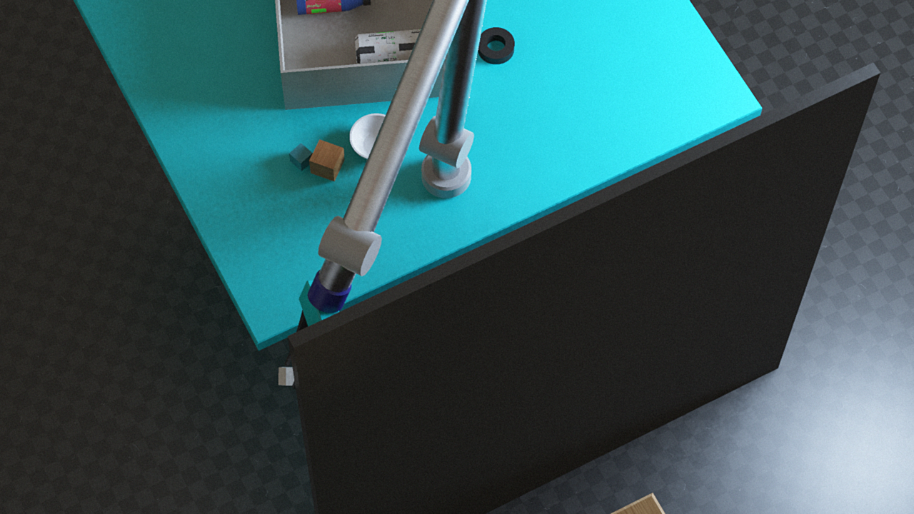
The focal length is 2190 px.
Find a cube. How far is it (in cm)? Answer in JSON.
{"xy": [326, 160], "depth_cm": 357.5}
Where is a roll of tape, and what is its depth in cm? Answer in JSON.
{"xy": [496, 55], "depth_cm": 369.4}
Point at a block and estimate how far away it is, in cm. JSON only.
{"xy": [300, 156], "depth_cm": 359.6}
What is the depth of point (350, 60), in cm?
370.7
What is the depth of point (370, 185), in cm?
304.3
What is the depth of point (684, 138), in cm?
364.6
